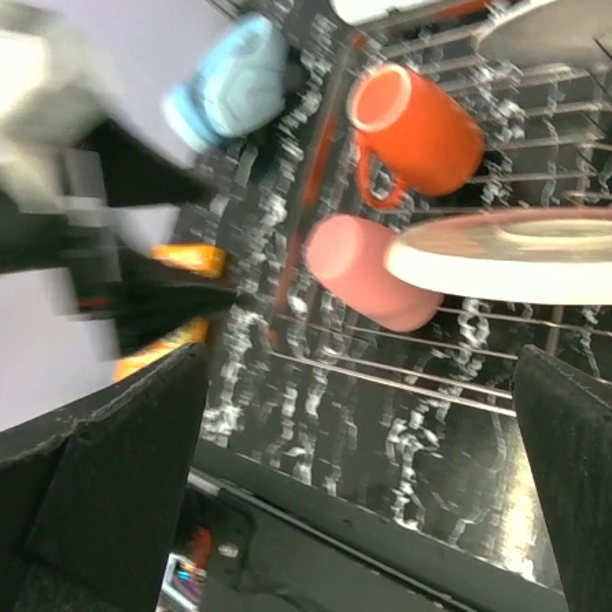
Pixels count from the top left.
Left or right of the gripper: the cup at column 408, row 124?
right
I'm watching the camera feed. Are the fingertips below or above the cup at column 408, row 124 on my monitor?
below
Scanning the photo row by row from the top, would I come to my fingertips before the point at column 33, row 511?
yes
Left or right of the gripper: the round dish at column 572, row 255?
right
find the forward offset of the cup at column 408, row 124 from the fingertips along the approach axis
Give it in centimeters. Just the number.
28.3
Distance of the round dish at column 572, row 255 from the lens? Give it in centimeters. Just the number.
23.8
